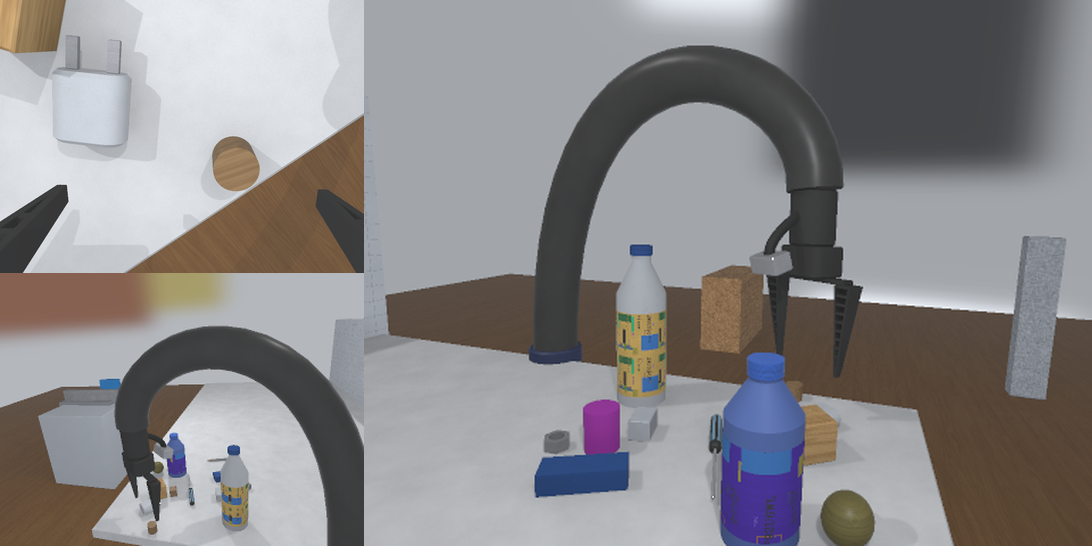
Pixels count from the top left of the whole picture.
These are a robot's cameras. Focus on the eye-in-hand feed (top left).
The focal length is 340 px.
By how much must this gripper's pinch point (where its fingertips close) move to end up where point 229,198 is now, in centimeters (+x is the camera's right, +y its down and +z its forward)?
(2.5, 1.3, 6.2)

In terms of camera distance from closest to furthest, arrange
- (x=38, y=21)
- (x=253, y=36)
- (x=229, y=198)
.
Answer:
1. (x=38, y=21)
2. (x=253, y=36)
3. (x=229, y=198)

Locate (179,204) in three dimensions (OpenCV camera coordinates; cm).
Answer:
(-0.1, 4.2, 20.9)

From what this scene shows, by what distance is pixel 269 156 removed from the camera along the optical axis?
197mm

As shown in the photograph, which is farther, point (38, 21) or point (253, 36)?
point (253, 36)

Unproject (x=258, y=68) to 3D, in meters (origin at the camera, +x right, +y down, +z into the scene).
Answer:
(0.042, -0.038, 0.184)

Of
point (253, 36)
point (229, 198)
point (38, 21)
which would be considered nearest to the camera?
point (38, 21)

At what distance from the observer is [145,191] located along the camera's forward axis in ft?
0.685

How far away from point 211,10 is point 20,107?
12.4cm

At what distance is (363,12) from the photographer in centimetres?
17.4

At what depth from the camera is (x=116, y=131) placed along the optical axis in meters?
0.176

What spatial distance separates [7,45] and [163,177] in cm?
10.9

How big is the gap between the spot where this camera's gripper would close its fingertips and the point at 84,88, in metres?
0.076

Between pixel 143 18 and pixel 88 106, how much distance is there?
5.6cm

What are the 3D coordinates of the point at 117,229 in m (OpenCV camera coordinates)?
(-0.042, 0.060, 0.217)

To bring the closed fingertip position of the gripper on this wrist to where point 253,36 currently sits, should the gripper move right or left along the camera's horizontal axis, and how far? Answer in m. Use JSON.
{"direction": "right", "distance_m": 0.034}

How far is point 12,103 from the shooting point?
0.652ft

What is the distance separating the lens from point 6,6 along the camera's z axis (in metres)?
0.140

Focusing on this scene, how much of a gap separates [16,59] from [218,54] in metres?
0.115

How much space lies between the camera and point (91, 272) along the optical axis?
22.7 centimetres

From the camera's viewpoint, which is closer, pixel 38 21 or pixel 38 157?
pixel 38 21

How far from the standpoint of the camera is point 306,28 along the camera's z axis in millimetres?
177

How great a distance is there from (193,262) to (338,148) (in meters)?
0.525

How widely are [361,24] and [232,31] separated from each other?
0.219 ft

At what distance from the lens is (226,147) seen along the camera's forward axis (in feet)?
0.588
